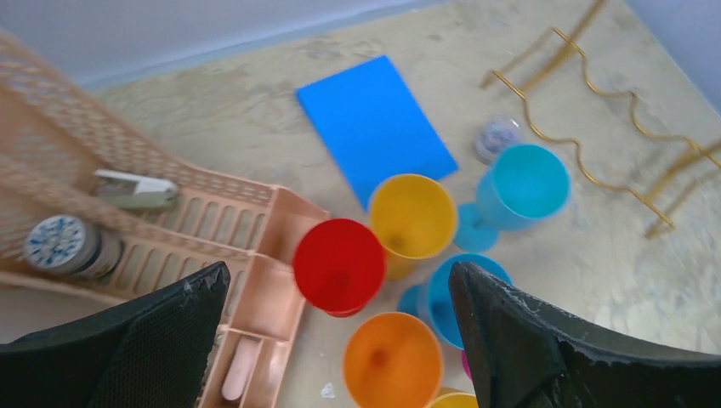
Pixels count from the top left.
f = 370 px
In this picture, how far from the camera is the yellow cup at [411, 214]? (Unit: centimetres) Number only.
41

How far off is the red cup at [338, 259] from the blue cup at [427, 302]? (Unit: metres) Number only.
0.10

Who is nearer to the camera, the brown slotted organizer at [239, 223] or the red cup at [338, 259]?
red cup

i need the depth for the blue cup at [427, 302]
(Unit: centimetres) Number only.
32

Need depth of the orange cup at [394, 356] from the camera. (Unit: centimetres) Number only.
36

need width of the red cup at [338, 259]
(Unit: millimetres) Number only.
82

